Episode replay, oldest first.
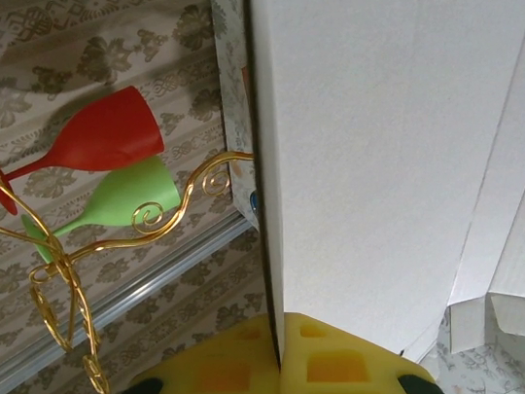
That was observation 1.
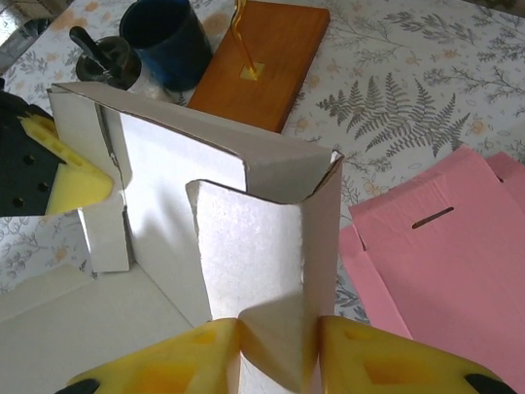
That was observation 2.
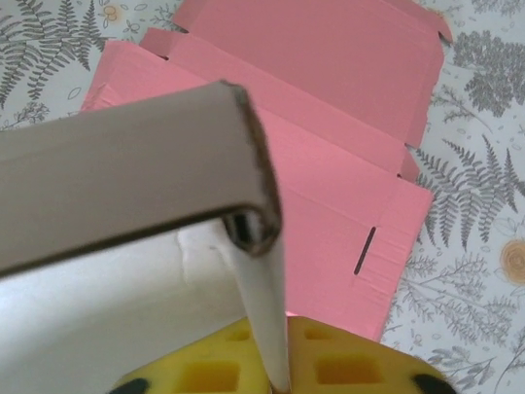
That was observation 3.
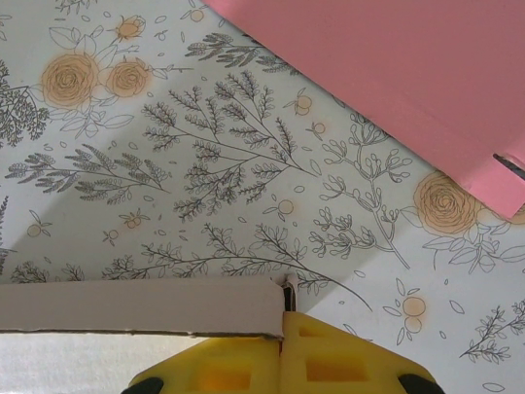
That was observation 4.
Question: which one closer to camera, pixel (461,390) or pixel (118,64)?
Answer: pixel (461,390)

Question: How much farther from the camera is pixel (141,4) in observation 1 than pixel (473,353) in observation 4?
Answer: 10.5 inches

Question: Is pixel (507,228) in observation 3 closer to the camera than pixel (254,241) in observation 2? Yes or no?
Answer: no

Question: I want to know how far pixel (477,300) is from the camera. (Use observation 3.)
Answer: 12.7 inches

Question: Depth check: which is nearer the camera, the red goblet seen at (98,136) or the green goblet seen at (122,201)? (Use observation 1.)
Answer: the red goblet

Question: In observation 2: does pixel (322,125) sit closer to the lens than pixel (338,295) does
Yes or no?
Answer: no

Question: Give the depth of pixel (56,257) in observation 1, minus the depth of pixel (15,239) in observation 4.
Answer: 4.0 inches

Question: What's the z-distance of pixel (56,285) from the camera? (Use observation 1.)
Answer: 27.5 inches

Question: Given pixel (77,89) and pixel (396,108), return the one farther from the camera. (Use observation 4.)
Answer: pixel (77,89)

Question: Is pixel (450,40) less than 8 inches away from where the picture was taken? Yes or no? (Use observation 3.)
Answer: no

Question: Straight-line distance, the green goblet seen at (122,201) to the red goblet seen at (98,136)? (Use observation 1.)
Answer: 3.6 inches

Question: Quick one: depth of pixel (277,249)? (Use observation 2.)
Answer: 3.0 inches

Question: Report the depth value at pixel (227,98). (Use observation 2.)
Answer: 17.5 inches

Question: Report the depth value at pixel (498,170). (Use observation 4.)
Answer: 8.4 inches

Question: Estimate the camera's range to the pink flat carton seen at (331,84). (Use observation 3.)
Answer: 11.9 inches

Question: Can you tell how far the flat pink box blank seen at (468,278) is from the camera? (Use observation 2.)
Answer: 12.0 inches

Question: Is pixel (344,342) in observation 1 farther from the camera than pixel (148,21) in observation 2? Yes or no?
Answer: no

